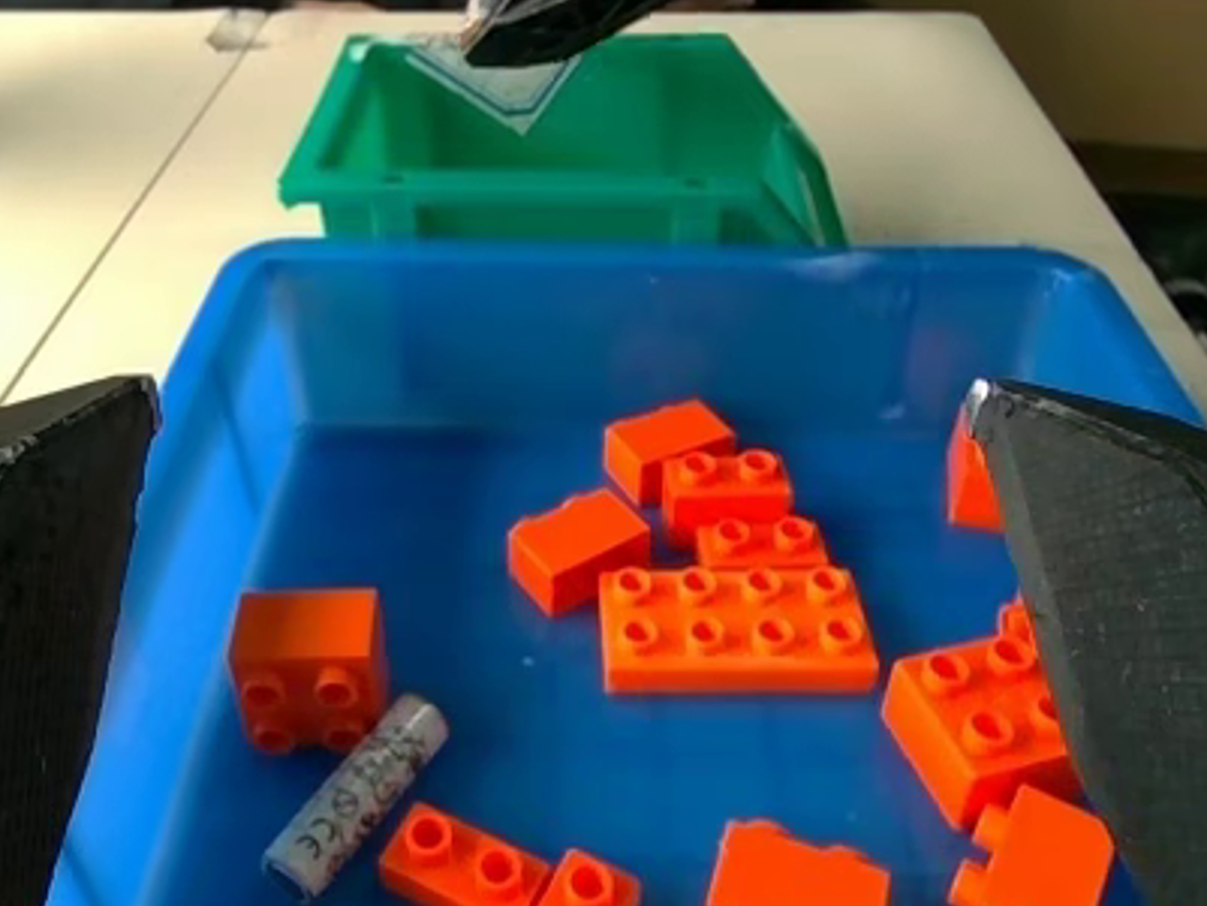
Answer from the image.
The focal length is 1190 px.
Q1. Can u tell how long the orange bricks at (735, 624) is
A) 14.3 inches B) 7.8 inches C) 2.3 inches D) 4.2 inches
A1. C)

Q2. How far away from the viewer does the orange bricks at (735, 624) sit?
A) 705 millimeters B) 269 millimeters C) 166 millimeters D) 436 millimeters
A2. B)

